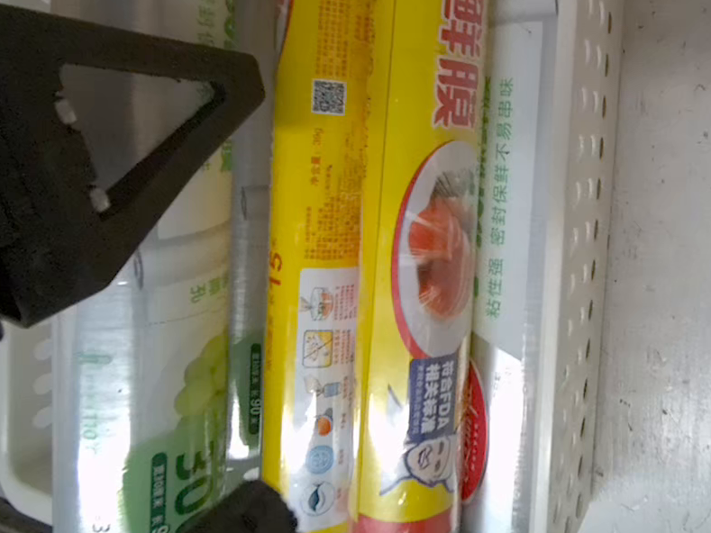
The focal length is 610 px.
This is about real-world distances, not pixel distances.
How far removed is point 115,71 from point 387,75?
7.5 cm

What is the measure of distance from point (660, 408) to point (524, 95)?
133 mm

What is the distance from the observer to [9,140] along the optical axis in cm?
17.4

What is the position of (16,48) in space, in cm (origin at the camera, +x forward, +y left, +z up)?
(17.1, 7.5, 5.0)

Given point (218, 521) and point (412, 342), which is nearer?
point (218, 521)

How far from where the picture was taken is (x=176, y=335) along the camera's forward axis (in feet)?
0.73

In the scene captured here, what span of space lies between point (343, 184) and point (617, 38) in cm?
11.6

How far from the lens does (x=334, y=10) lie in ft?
0.70

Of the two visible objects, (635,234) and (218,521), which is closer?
(218,521)

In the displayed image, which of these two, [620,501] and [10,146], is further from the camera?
[620,501]

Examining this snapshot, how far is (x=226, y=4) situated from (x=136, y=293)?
91mm

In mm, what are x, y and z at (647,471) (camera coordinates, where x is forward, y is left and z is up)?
(241, -120, -81)

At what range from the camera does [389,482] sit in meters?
0.22

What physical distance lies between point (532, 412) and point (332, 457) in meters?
0.08

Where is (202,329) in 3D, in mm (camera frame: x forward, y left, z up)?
(228, 45, -17)

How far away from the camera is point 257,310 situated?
0.27m

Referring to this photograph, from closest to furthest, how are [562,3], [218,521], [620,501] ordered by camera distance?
[218,521], [562,3], [620,501]

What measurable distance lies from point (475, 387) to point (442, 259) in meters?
0.05

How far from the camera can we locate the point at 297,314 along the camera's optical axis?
240 mm

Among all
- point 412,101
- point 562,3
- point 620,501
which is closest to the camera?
point 562,3

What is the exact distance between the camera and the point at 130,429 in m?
0.22

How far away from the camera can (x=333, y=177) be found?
8.98 inches

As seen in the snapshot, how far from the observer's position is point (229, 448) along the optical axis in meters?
0.28
